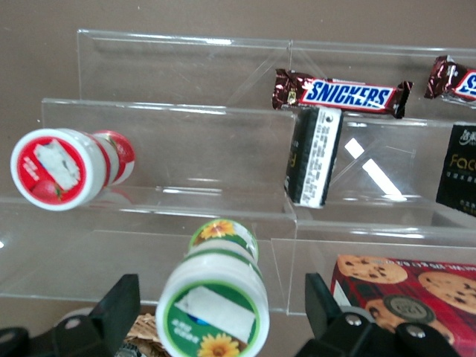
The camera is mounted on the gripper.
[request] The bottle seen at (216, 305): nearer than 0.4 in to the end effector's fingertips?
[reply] no
